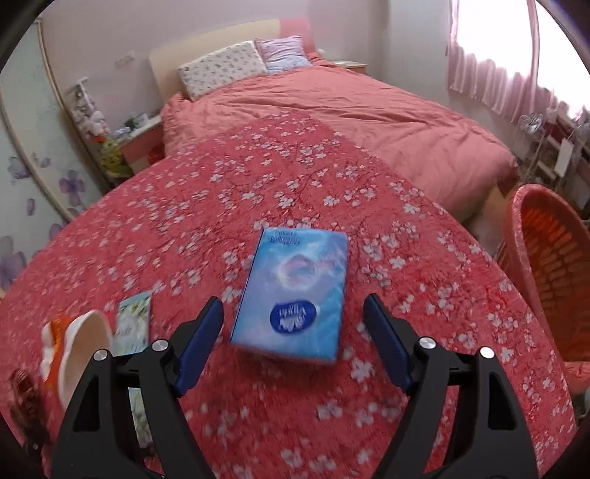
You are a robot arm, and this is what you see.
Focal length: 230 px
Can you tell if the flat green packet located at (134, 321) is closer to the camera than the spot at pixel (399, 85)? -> yes
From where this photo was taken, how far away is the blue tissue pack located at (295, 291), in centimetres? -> 10.8 cm
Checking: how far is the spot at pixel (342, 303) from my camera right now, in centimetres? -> 10.3 cm
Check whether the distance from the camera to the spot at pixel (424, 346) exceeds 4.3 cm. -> yes
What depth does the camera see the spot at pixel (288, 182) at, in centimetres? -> 19.5 cm
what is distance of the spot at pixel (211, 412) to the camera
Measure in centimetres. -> 9.1 cm
